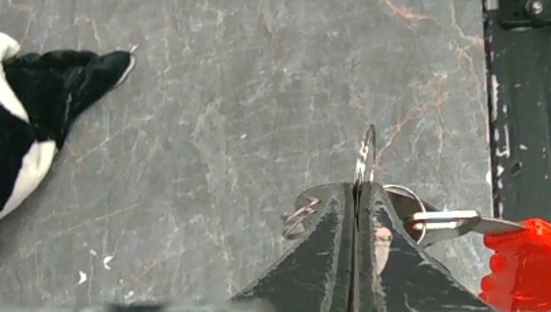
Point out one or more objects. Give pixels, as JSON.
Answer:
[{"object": "keyring", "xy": [364, 166]}]

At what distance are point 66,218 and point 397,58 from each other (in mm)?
340

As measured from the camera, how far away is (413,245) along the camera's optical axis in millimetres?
100

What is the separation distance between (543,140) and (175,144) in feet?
1.099

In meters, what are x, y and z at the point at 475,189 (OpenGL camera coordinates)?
(0.162, -0.027, -0.464)

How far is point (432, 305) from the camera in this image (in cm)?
7.6

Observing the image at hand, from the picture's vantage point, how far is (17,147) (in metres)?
0.550

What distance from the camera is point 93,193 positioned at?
1.914 feet

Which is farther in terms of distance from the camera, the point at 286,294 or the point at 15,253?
the point at 15,253

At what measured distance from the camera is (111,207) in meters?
0.569

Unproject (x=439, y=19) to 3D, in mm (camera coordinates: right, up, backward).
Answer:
(160, 133, -554)

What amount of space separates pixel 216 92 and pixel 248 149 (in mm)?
79

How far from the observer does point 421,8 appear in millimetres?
567

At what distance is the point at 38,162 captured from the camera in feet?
1.901

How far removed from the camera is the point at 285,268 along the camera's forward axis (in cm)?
9.4

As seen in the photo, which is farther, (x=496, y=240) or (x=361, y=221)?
(x=496, y=240)

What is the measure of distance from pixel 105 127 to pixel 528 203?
0.409m
